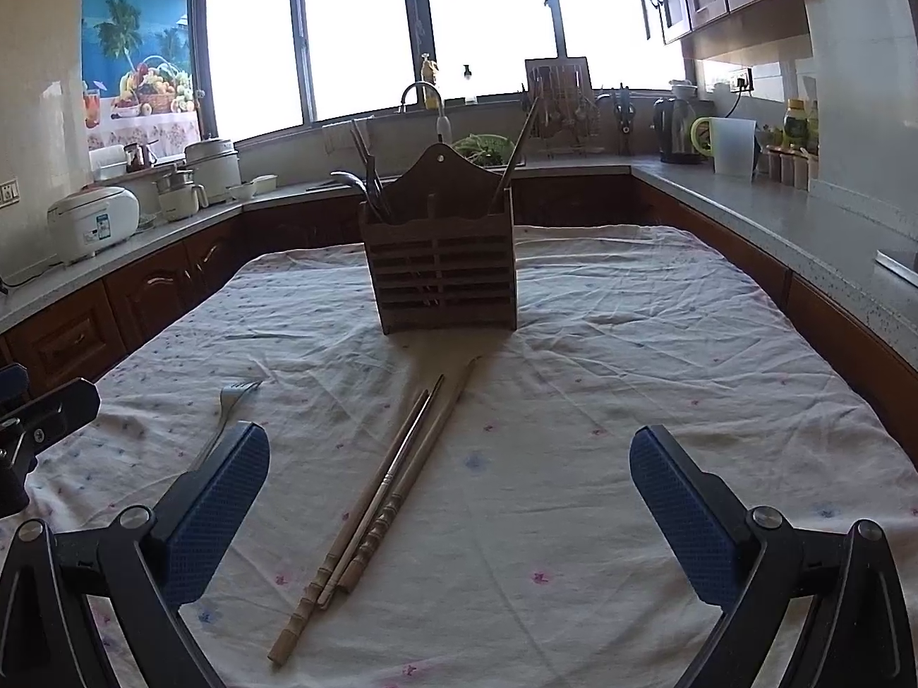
Question: Looking at the wooden holder at (443, 269), how wide is it?
Answer: 14.3 centimetres.

Question: I need the actual distance from the kettle at (674, 116) to the wooden holder at (443, 269), not the on-screen one.
Answer: 122.7 centimetres.

